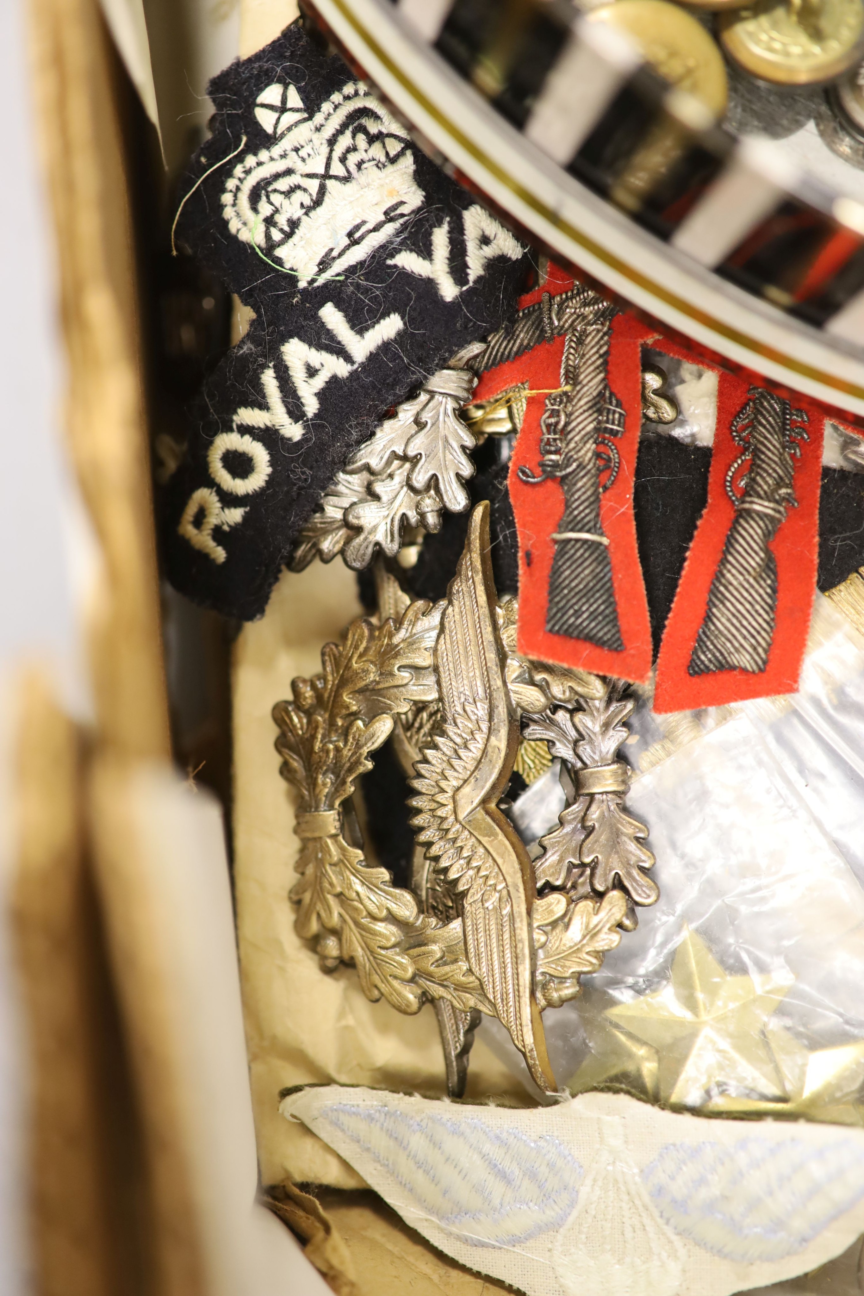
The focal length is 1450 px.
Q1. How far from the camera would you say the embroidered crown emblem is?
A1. 5.9 in

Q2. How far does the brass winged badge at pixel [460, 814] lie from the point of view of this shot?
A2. 6.1 in

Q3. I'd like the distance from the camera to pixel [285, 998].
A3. 6.9 in

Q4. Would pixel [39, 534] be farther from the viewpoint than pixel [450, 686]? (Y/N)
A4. N

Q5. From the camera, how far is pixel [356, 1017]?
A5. 6.9 in

